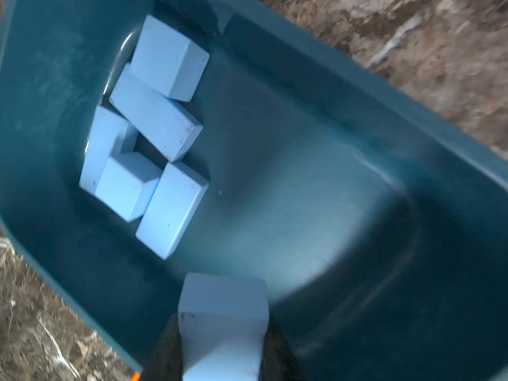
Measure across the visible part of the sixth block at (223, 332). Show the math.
True size ≈ 2.9 cm
Edge pixels: (179, 332), (267, 332)
Size in the image = 267 − 179 = 88 px
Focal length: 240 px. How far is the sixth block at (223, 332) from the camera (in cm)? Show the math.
Distance from the camera = focal length × true size ÷ size in the image = 240 × 2.9 ÷ 88 = 7.9 cm
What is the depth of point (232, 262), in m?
0.173
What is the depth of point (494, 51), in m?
0.113
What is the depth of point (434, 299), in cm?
11.0
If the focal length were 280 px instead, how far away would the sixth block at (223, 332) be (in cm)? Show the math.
Distance from the camera = focal length × true size ÷ size in the image = 280 × 2.9 ÷ 88 = 9.2 cm
